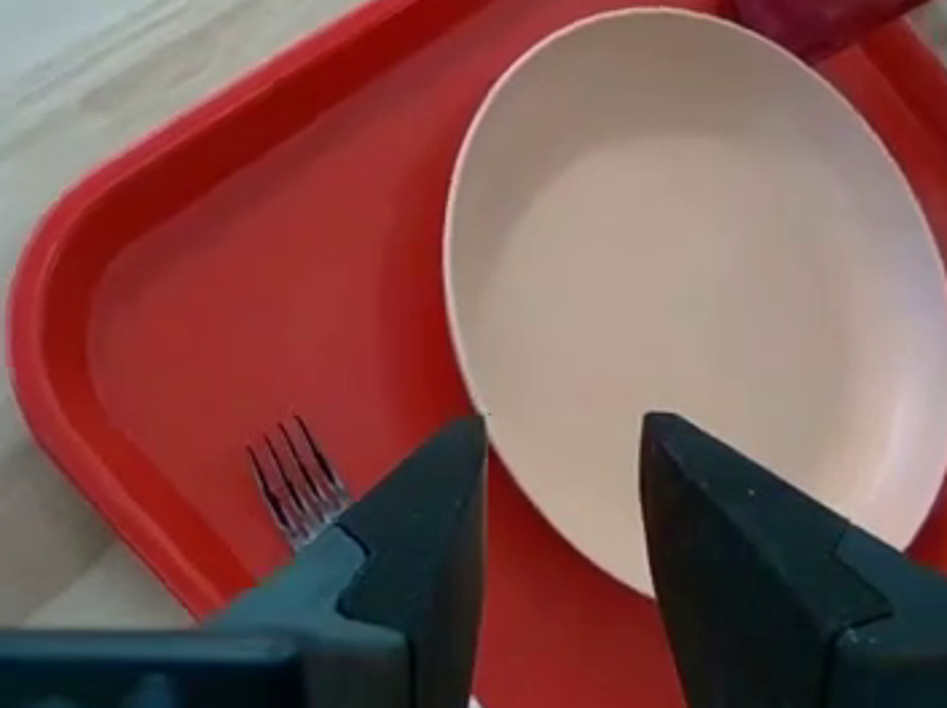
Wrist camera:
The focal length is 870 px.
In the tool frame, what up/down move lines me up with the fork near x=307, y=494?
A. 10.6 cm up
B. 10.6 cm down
B.
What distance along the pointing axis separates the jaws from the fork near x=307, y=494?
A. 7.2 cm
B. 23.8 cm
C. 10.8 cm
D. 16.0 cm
D.
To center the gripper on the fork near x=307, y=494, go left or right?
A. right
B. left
B.
